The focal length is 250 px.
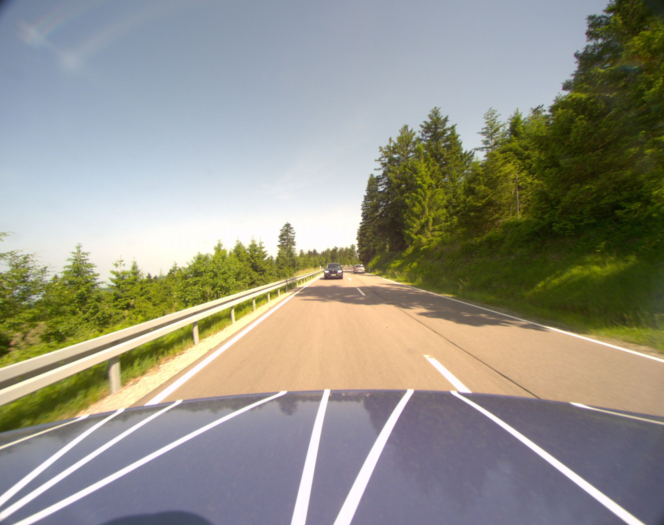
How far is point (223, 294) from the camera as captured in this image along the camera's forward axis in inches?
1107

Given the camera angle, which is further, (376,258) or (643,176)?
(376,258)

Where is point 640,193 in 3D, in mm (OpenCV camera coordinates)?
(10892, -2409, 9004)

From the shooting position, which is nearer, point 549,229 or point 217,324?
point 217,324

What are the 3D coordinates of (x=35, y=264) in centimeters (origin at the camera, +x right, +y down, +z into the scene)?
(-1127, 7, 913)

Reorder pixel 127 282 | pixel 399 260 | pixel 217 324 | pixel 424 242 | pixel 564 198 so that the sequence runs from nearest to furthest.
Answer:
pixel 217 324 < pixel 564 198 < pixel 424 242 < pixel 127 282 < pixel 399 260

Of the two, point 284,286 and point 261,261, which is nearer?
point 284,286

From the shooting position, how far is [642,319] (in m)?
6.26

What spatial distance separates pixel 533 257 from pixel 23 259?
68.8 feet

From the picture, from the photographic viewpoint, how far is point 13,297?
836 cm

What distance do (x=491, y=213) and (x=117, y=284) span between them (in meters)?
39.3

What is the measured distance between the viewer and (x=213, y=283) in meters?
25.6

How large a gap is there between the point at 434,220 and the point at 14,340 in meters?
30.2

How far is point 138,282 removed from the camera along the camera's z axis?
33198 millimetres

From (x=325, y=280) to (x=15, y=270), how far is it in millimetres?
19184

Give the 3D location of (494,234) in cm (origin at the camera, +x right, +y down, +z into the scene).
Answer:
(1181, -206, 1833)

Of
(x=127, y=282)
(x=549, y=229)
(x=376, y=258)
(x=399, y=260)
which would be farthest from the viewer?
(x=376, y=258)

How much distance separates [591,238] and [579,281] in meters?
2.37

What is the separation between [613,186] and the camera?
9.18 m

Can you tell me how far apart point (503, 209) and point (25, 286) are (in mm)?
26385

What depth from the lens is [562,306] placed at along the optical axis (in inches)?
328

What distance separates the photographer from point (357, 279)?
83.3ft

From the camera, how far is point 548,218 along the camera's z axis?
1043 centimetres
